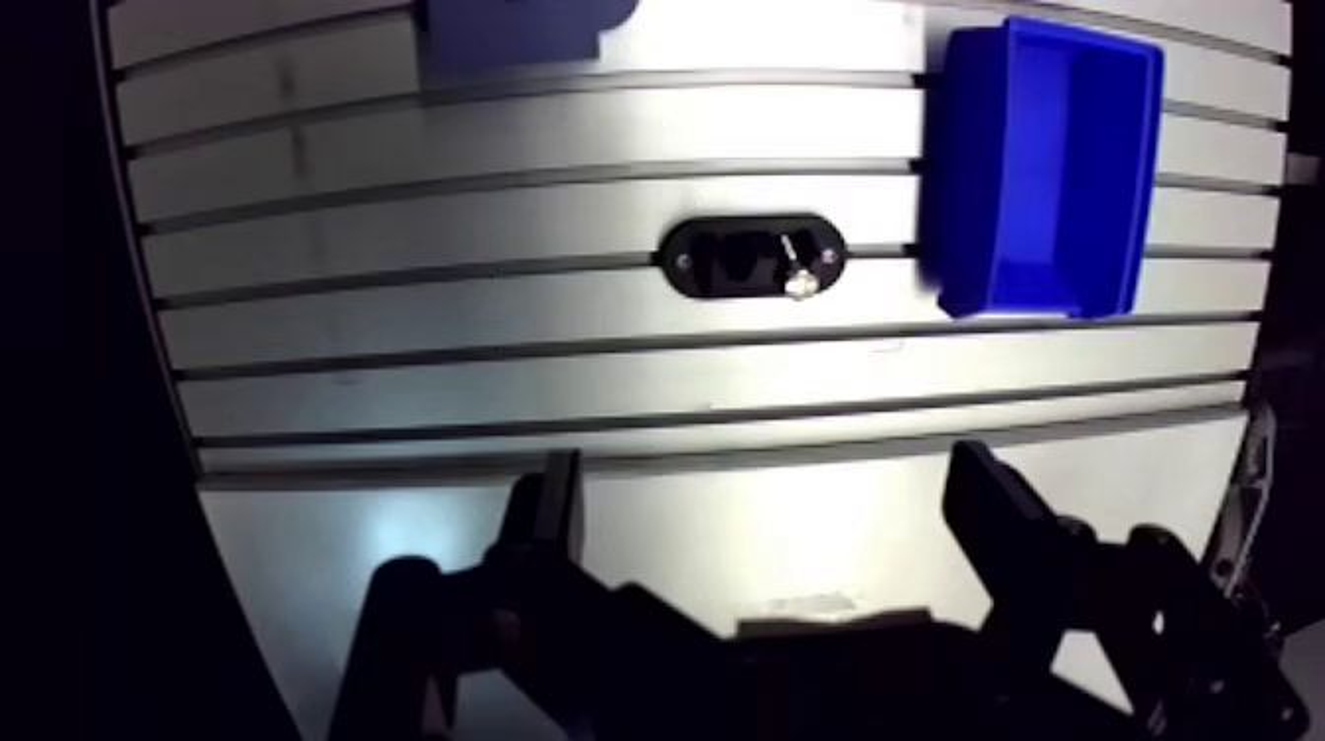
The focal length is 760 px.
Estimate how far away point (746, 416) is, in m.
0.463
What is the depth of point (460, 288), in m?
0.421
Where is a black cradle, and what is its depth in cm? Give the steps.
Location: (710, 259)
Edge pixels: (653, 259), (848, 253)
Size in pixels = √((848 − 653)² + (259 − 253)²) = 195 px
Real size ≈ 11.0 cm
Depth = focal length × real size / size in pixels = 760 × 11.0 / 195 = 42.9 cm
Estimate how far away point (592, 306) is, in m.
0.428
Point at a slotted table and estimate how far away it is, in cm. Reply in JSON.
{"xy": [434, 363], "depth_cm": 44.0}
